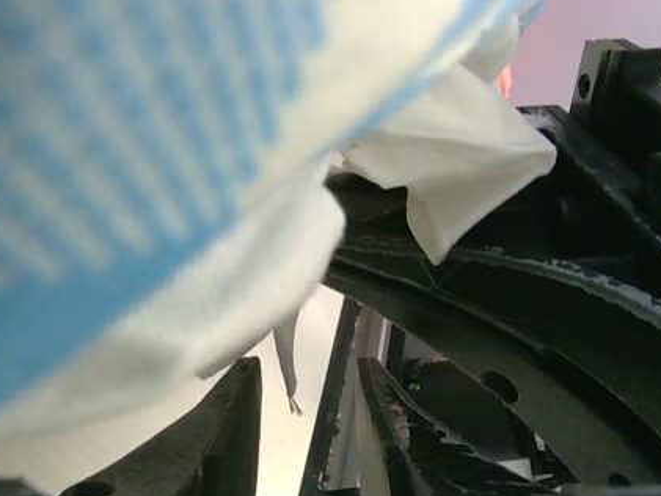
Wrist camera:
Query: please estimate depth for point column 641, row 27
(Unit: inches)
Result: 19.6 inches
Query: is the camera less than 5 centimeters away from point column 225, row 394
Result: No
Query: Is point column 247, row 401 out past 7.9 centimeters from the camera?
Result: Yes
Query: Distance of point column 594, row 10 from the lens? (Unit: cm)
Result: 50.6 centimeters
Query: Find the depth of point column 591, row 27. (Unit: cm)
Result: 51.0 centimeters
